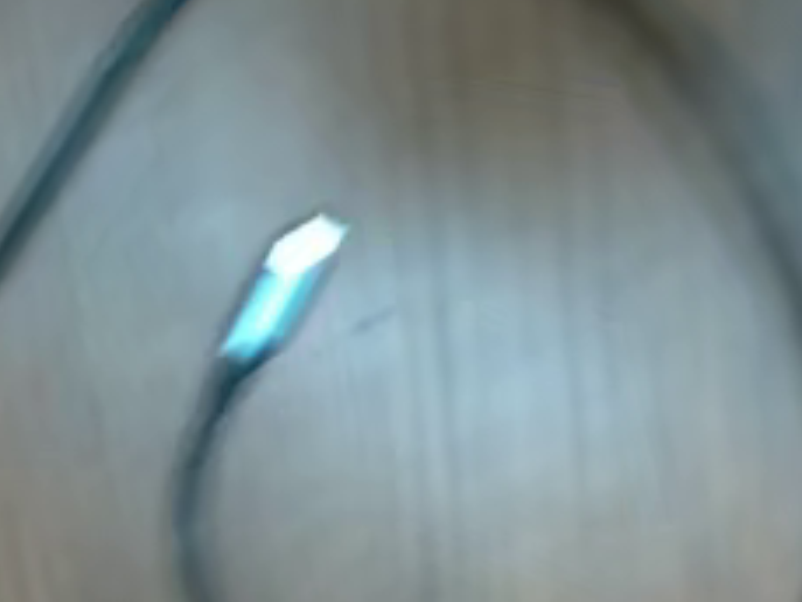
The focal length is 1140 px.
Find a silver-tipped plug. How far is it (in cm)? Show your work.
Location: (299, 257)
Opposite edges: (241, 366), (322, 214)
Size in pixels = sqrt((322 - 241)^2 + (366 - 214)^2) = 172 px
Actual size ≈ 3.7 cm
Depth = focal length * actual size / size in pixels = 1140 * 3.7 / 172 = 24.5 cm
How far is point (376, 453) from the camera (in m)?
0.243
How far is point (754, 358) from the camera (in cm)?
23.3
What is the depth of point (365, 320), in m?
0.236
